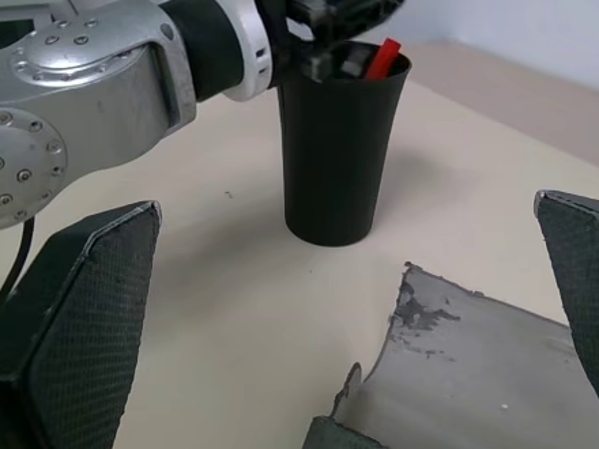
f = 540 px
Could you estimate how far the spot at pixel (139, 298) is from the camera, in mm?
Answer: The camera is 91 millimeters from the spot at pixel (139, 298).
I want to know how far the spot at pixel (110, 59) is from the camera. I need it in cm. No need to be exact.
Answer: Roughly 20 centimeters from the viewpoint.
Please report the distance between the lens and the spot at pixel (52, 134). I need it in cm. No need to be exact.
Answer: 19 centimeters.
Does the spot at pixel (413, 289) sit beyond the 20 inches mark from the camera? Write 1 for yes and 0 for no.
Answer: 0
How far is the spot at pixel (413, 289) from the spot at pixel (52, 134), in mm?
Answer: About 175 millimeters.
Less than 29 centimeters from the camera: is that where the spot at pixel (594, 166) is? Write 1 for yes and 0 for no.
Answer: 0
